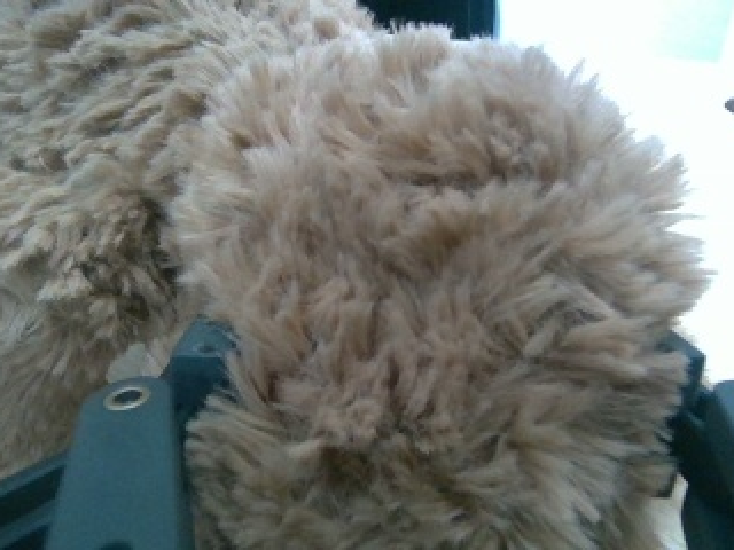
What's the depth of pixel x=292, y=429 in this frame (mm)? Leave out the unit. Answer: 72
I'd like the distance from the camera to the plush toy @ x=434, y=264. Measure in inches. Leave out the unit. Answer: 2.9
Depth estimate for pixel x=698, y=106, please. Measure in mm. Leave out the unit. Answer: 338
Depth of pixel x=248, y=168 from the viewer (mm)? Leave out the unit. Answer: 81
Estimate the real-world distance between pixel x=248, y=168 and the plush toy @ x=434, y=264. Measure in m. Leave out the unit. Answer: 0.034
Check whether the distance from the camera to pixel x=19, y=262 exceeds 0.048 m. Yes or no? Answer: Yes
